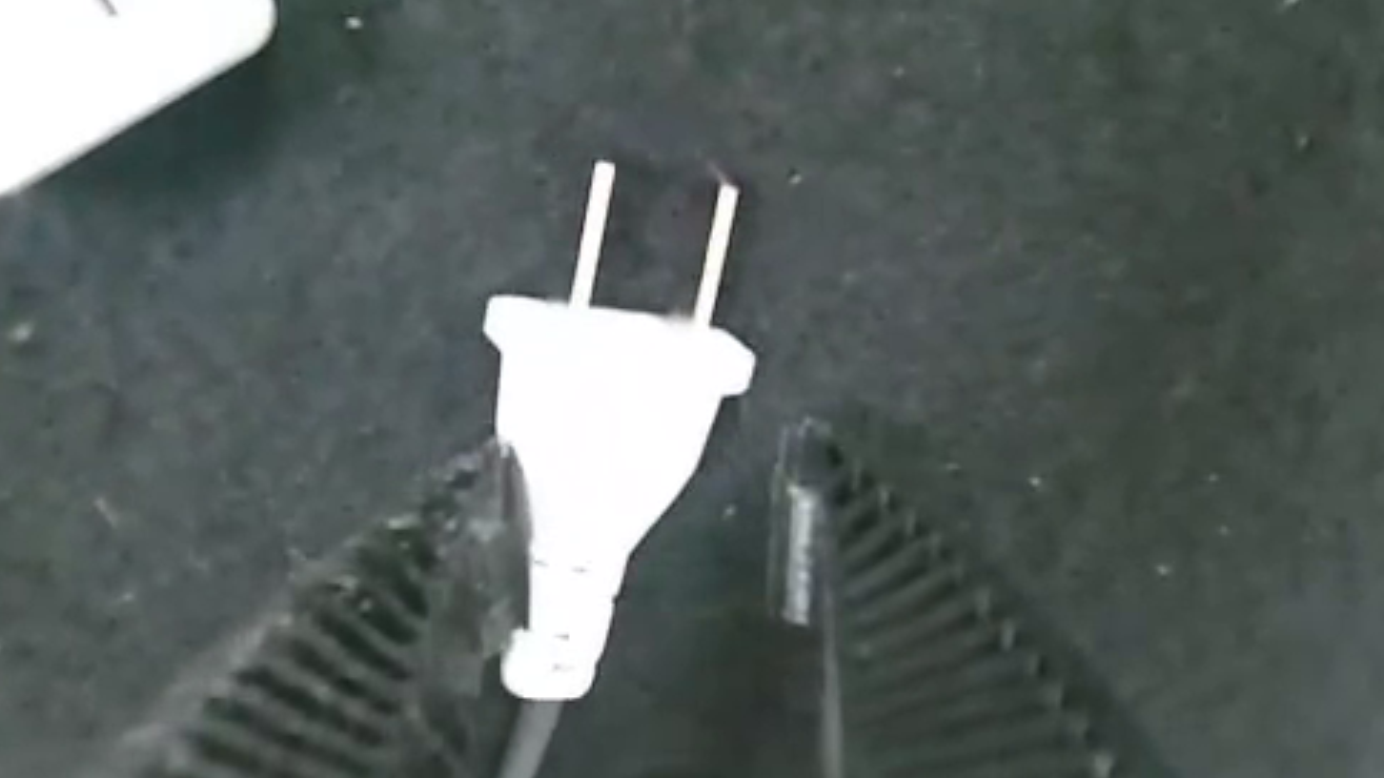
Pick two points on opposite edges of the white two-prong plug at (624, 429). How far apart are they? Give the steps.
True span ≈ 2.0 cm
Edges: (495, 435), (712, 425)
Span in pixels = √((712 - 495)² + (435 - 425)²) = 217 px
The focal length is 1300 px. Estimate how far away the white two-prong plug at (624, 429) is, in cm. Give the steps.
Depth = focal length × true span / span in pixels = 1300 × 2.0 / 217 = 12.0 cm
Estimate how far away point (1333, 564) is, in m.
0.15
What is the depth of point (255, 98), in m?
0.11
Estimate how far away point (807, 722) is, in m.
0.14
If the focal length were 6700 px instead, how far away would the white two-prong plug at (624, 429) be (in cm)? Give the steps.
Depth = focal length × true span / span in pixels = 6700 × 2.0 / 217 = 61.8 cm
